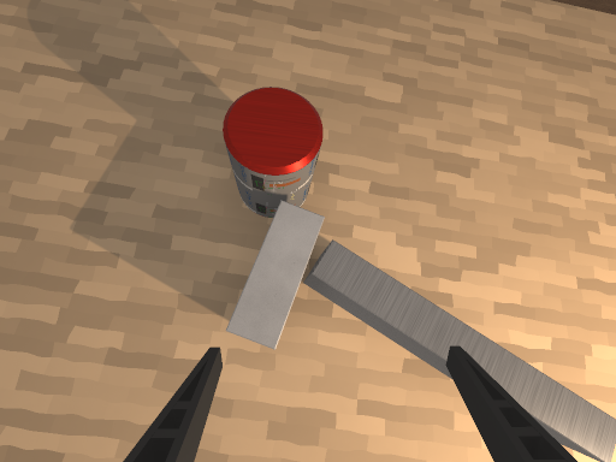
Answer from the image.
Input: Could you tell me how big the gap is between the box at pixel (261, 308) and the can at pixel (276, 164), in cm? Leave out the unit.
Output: 1.0
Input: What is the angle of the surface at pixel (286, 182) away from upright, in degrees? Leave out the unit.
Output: 0
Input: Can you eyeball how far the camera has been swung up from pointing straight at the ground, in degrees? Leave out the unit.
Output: 16
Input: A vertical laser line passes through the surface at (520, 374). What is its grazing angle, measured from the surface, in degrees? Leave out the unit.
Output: 90
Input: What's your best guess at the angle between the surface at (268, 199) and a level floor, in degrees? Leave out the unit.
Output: 90
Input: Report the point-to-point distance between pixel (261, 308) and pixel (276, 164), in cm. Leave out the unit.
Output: 10.2
